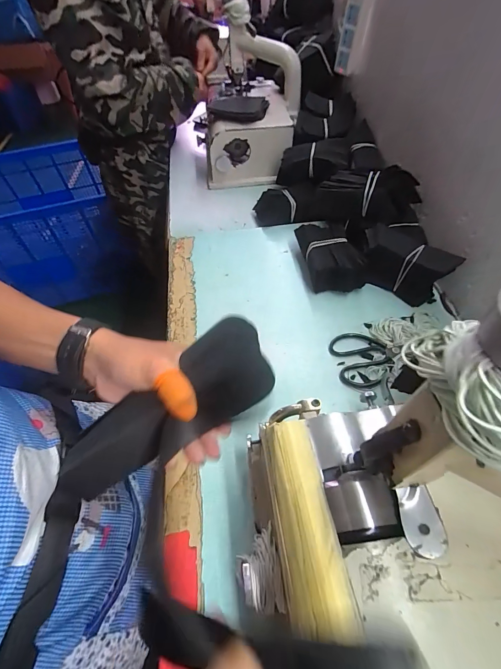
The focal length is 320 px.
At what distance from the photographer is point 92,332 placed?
27.6cm

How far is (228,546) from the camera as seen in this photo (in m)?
0.385

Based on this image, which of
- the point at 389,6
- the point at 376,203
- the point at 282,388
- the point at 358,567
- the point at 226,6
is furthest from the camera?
the point at 226,6

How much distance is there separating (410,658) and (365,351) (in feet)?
1.418

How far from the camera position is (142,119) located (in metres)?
0.907

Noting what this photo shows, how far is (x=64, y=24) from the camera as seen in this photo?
0.701m

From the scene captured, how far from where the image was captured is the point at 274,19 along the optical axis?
106.8 centimetres

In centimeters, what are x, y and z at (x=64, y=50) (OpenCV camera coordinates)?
(-42.1, -64.1, 73.0)

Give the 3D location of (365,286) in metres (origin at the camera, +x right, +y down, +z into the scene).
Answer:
(0.231, -0.095, 0.645)

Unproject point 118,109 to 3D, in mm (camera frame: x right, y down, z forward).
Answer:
(-325, -552, 794)

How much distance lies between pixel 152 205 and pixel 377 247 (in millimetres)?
795

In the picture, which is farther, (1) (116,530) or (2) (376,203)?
(2) (376,203)

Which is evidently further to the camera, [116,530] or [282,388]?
[282,388]

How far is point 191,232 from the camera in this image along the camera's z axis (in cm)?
80.3

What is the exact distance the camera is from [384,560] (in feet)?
0.861

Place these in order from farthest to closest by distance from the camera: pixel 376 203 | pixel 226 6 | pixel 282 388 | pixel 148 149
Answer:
pixel 148 149 → pixel 226 6 → pixel 376 203 → pixel 282 388

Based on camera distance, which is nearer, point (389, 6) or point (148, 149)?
point (389, 6)

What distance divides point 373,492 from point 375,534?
0.033 m

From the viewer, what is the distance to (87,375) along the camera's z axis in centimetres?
28.2

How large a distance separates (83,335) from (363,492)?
0.288 meters

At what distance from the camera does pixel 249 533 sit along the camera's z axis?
1.288ft

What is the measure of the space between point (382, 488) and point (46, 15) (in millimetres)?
1035

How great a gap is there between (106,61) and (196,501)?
0.956 meters
